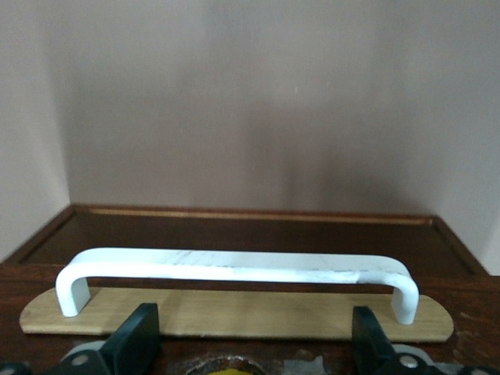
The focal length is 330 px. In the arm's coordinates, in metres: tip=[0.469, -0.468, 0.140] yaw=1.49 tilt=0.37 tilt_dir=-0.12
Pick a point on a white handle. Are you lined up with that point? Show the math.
White handle: pixel (105, 262)
Spot straight below the gripper: (254, 323)
Error right in the image: about -0.063 m
Error up in the image: about 0.040 m
Image right, in the arm's axes = (cos(yaw), sin(yaw)) = (cos(1.49), sin(1.49)) = (0.081, 0.997)
Image up, in the arm's axes = (-sin(yaw), cos(yaw)) = (-0.997, 0.081)
Move = error right * image right + error up * image up = -0.063 * (0.081, 0.997) + 0.040 * (-0.997, 0.081) = (-0.045, -0.060) m
New position = tip + move = (0.469, -0.468) + (-0.045, -0.060) = (0.424, -0.528) m
Length of the move = sqrt((-0.045)^2 + (-0.060)^2) = 0.075 m
Lined up (within 0.02 m)? 0.075 >= 0.02, so no
